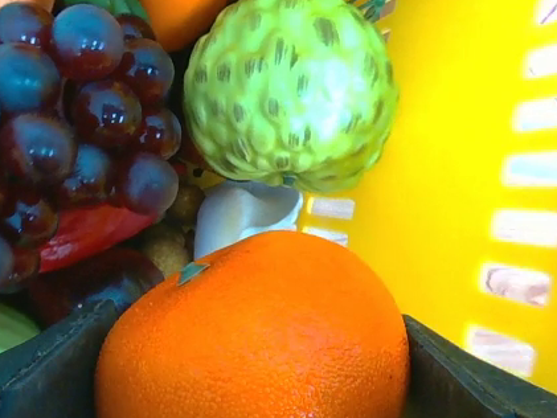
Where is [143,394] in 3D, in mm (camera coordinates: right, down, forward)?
(-27, 37, 98)

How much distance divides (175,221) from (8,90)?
0.118 metres

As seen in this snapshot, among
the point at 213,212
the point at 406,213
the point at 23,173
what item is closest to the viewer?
the point at 23,173

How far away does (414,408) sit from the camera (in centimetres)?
11.9

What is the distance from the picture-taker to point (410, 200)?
0.188 metres

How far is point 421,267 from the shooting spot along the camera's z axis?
175 millimetres

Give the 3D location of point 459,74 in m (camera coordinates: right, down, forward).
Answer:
(0.060, -0.044, 0.179)

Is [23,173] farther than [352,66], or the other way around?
[352,66]

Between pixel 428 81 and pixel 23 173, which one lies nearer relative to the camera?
pixel 23 173

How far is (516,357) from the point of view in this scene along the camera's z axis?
13.5 cm

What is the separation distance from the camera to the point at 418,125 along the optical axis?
0.192 meters

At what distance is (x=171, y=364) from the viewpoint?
9.9 cm

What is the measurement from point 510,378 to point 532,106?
0.281 ft

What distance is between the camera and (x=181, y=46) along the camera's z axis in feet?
0.663

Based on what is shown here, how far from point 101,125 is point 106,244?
0.060 m

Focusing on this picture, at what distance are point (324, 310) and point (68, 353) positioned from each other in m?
0.055

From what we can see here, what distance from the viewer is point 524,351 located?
13.3cm

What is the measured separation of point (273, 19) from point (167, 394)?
4.82 inches

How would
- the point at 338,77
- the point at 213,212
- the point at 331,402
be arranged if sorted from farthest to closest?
the point at 213,212, the point at 338,77, the point at 331,402

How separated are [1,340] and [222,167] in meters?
0.094

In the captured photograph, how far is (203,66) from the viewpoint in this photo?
0.585 feet

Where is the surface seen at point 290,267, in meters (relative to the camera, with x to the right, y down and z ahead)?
(0.003, 0.013, 0.114)

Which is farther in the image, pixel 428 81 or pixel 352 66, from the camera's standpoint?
pixel 428 81
